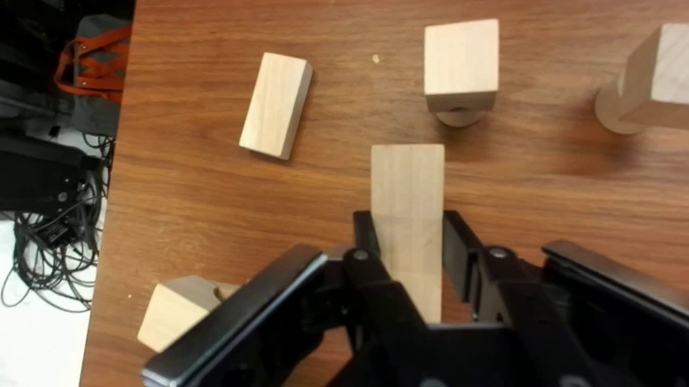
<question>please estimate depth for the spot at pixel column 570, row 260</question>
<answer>It's 119 millimetres away.</answer>
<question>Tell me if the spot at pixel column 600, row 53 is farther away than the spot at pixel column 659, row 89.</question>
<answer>Yes.</answer>
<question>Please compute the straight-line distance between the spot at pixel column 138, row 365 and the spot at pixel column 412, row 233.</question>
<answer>They're about 230 millimetres apart.</answer>
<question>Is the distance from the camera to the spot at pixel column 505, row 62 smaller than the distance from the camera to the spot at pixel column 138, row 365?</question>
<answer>Yes.</answer>
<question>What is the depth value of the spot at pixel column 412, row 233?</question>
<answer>168 millimetres.</answer>
